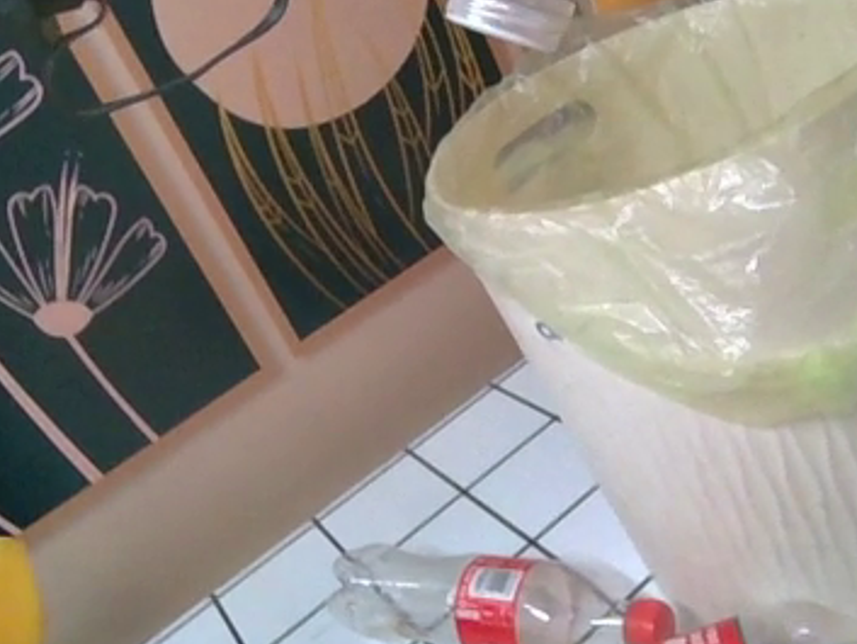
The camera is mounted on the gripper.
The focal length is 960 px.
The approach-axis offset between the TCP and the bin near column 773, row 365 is 25.0 centimetres.
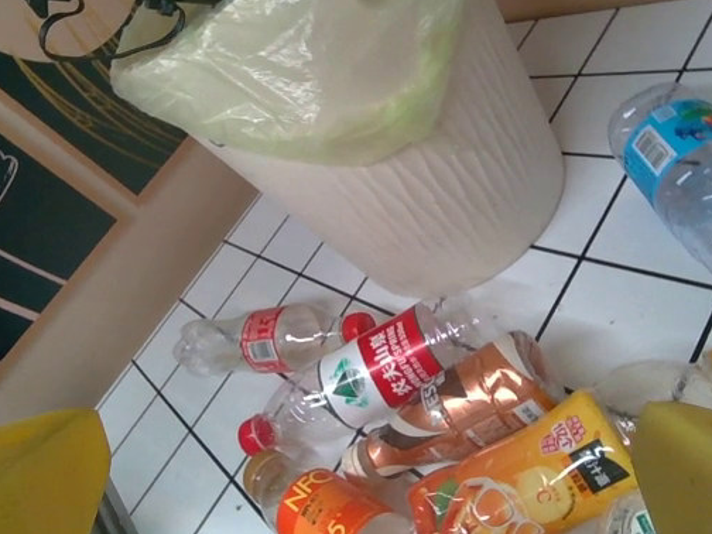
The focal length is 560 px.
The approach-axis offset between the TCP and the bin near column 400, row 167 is 28.0 centimetres.
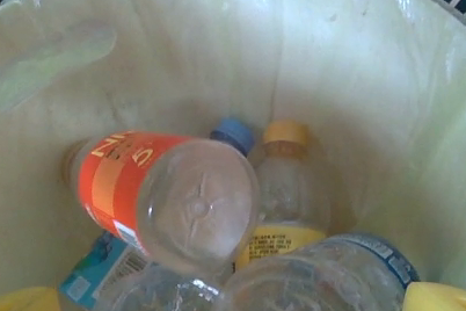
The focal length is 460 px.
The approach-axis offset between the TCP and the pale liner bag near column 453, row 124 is 11.7 centimetres.
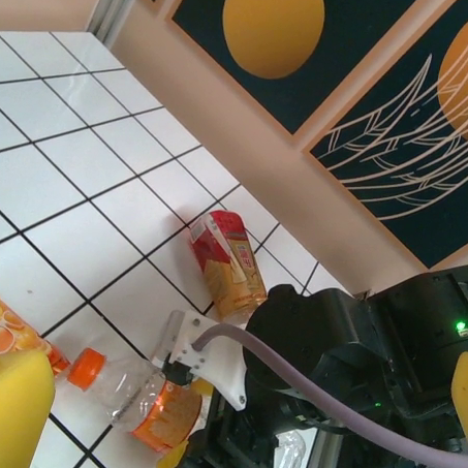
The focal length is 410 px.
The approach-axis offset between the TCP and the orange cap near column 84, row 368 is 17.3 centimetres.
